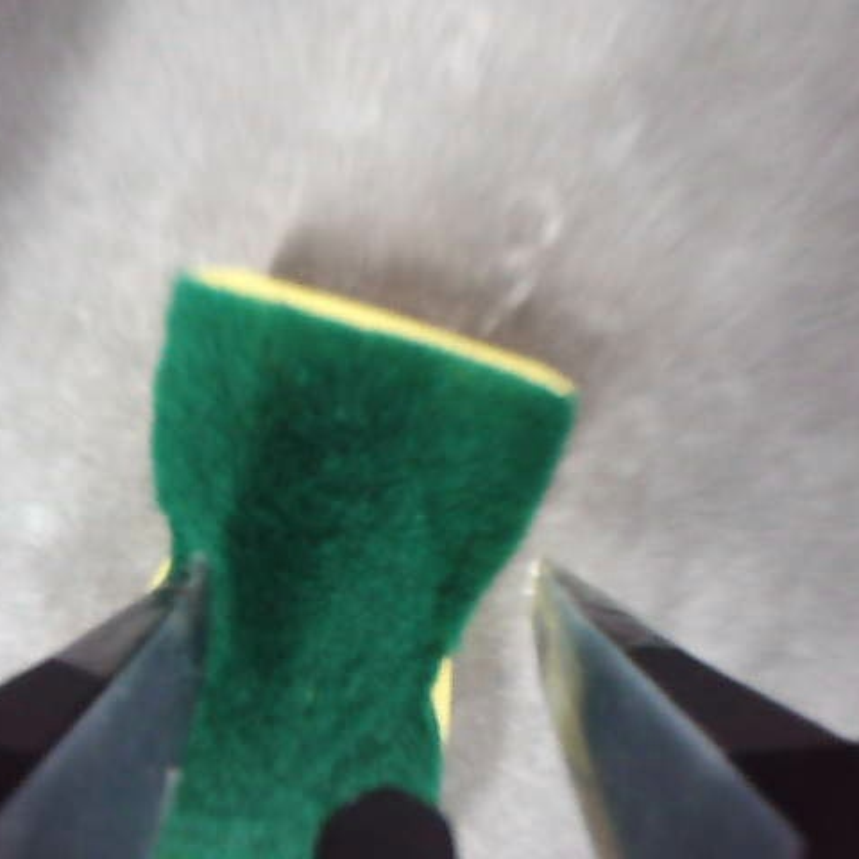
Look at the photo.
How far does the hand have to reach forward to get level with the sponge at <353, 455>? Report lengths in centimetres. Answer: 0.6 cm
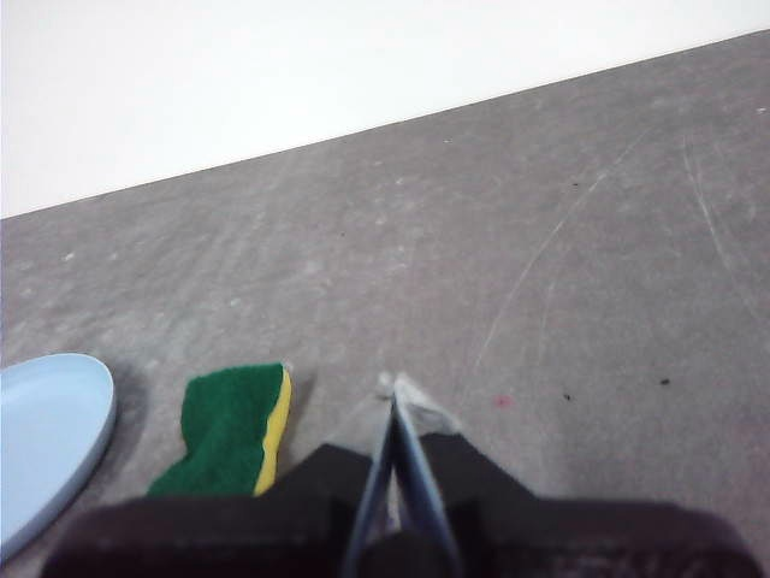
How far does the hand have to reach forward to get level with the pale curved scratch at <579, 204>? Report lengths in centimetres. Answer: 35.5 cm
